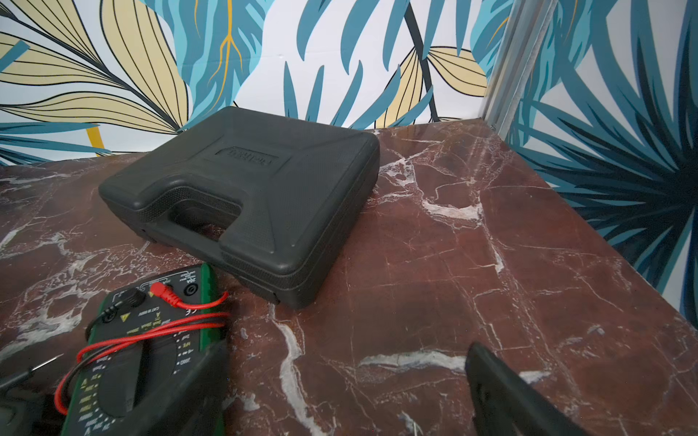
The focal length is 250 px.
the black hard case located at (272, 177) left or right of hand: left
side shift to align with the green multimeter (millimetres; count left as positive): 140
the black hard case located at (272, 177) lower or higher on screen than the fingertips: higher
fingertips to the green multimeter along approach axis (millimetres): 27
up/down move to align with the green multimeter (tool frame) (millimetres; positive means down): 66
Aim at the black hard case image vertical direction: up
